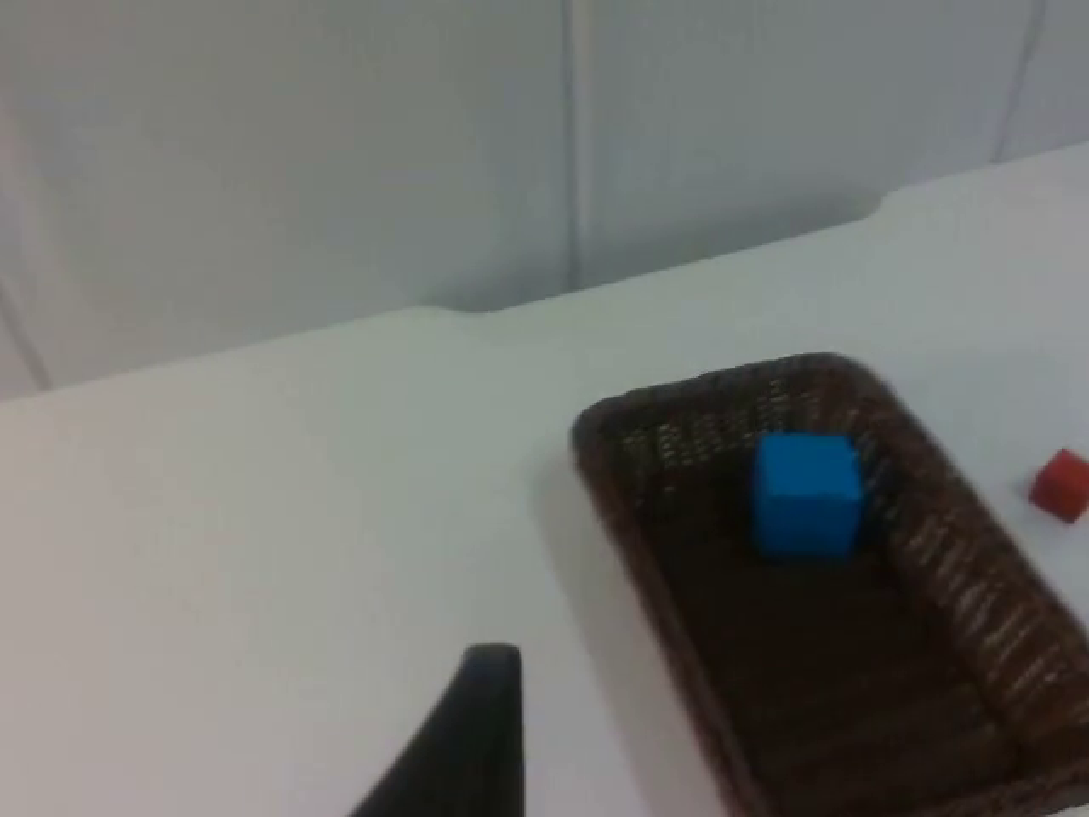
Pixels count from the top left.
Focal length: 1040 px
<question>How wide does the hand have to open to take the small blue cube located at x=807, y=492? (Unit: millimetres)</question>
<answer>56 millimetres</answer>
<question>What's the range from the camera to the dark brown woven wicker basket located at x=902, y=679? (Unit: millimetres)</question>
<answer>540 millimetres</answer>
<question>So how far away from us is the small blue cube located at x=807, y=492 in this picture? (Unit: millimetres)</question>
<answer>560 millimetres</answer>
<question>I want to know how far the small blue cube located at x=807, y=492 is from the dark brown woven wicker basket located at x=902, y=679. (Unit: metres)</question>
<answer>0.106 metres</answer>
